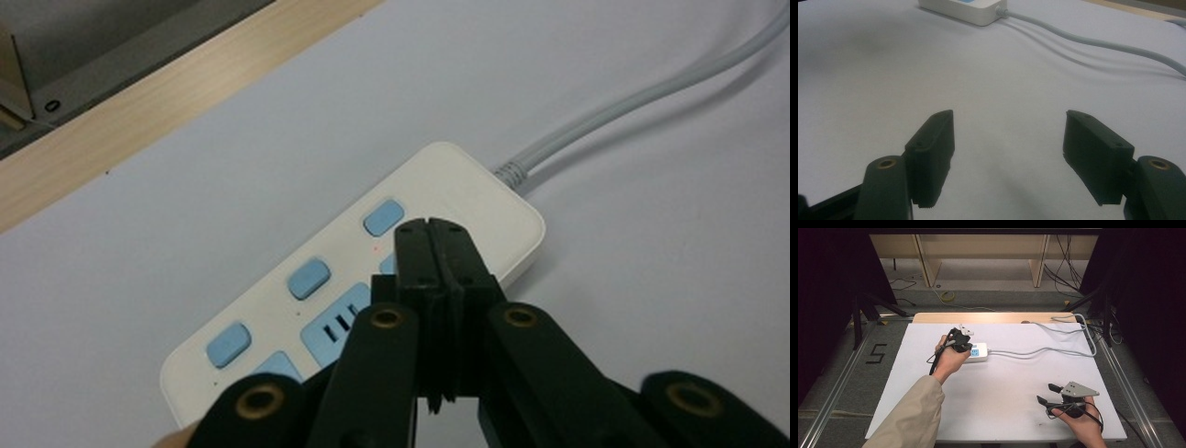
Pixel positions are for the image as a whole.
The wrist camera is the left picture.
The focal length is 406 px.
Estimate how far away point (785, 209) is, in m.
0.192
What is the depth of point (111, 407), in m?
0.195
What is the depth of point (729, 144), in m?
0.211
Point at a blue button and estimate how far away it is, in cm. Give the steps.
Pixel: (384, 215)
Endpoints: (370, 232), (397, 204)
Span in the image = √((397 − 370)² + (232 − 204)²) = 39 px
True span ≈ 1.8 cm
Distance = focal length × true span / span in the image = 406 × 1.8 / 39 = 18.7 cm
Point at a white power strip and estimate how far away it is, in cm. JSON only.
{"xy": [466, 193], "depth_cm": 18.4}
